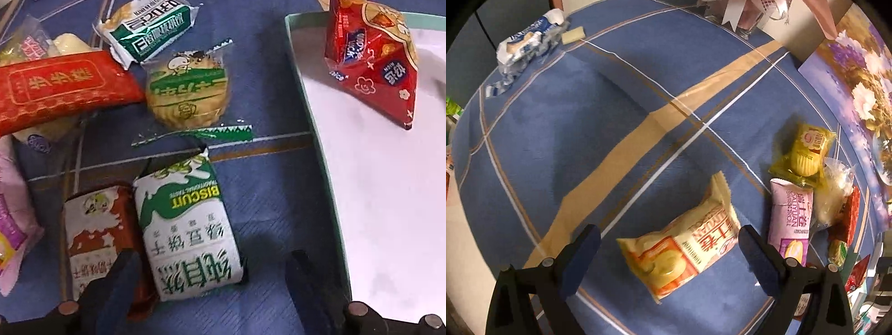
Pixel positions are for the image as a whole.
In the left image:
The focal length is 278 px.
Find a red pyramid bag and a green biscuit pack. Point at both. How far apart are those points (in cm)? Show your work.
Red pyramid bag: pixel (373, 55), depth ≈ 10.7 cm
Green biscuit pack: pixel (190, 228), depth ≈ 12.2 cm
Offset in the image plane ≈ 11.9 cm
Depth offset = 12.2 − 10.7 = 1.5 cm
Distance = √(offset in the image plane² + depth offset²) = √(11.9² + 1.5²) = 12.0 cm
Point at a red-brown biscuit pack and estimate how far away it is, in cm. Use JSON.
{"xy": [102, 236], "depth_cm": 12.8}
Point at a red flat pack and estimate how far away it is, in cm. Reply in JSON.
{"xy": [53, 95], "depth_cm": 13.4}
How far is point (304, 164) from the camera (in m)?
0.147
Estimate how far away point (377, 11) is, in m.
0.105
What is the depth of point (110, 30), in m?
0.174
